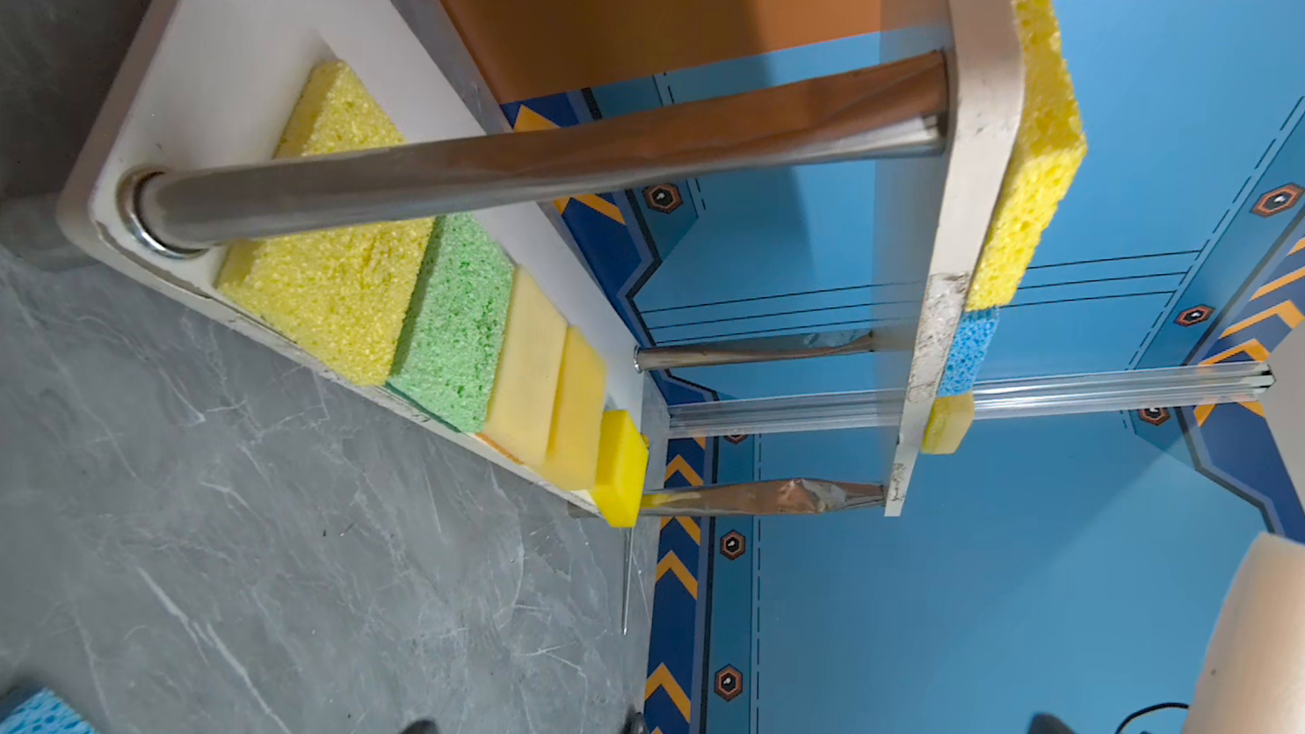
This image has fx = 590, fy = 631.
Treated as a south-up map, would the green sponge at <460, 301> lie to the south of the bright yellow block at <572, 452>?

yes

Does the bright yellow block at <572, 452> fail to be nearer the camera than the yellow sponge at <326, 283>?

yes

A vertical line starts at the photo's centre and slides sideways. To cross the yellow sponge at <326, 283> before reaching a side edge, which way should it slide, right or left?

left

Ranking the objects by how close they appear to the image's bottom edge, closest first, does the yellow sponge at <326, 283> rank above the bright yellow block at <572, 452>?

no

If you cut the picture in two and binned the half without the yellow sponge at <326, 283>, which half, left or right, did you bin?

right

